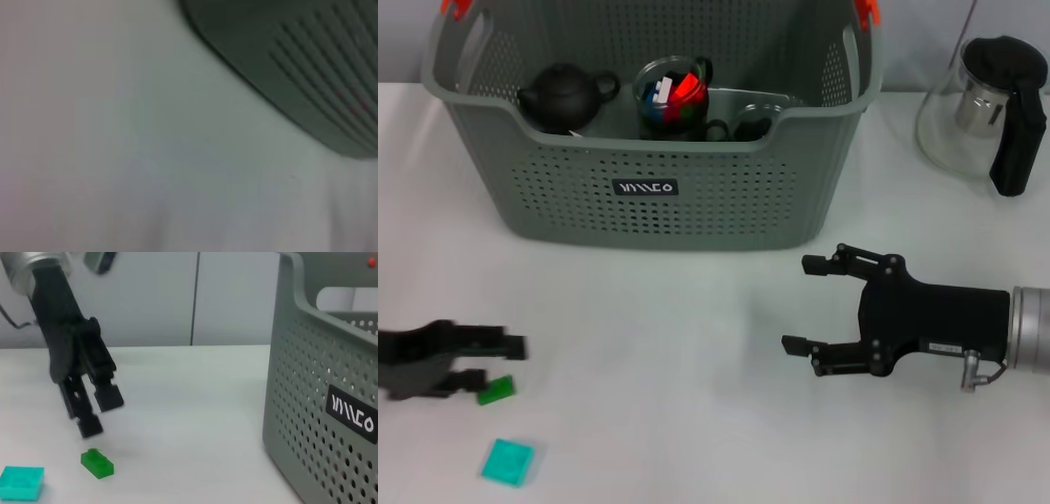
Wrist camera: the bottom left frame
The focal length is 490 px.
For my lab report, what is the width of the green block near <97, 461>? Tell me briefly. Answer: Something like 2.0 cm.
